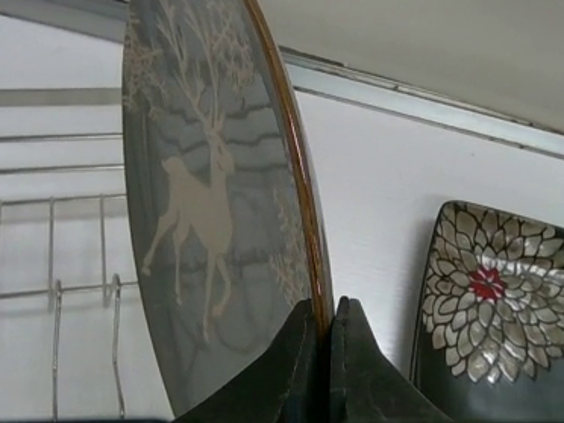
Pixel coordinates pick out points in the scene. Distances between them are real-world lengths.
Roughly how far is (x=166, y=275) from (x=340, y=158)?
0.236 metres

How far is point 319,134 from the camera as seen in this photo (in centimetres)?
47.0

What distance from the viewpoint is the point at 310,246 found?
13.3 centimetres

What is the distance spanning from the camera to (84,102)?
45.7cm

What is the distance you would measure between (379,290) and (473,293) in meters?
0.066

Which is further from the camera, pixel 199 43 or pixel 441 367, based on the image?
pixel 441 367

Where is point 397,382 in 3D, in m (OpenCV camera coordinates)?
(0.018, 0.026, 0.089)

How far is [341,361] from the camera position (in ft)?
0.327

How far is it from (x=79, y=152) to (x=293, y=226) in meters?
0.324

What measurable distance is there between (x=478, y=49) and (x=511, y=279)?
18.7cm

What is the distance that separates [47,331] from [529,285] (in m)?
0.323

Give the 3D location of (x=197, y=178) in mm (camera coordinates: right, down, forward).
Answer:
(-29, -11, 215)

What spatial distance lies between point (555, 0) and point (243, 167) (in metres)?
0.344

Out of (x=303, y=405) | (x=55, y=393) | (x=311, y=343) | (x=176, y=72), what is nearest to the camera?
(x=303, y=405)

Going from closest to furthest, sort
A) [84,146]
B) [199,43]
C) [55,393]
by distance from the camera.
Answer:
1. [199,43]
2. [55,393]
3. [84,146]

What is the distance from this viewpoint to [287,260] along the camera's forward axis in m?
0.163

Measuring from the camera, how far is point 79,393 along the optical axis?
0.366m

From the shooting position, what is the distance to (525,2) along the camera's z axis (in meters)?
0.424

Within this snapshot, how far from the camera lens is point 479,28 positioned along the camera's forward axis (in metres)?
0.453

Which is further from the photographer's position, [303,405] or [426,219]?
[426,219]

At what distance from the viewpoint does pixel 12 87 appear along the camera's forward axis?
45.6 centimetres

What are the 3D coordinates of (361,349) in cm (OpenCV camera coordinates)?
(1.4, 2.5, 10.5)

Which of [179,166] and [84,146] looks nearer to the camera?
[179,166]
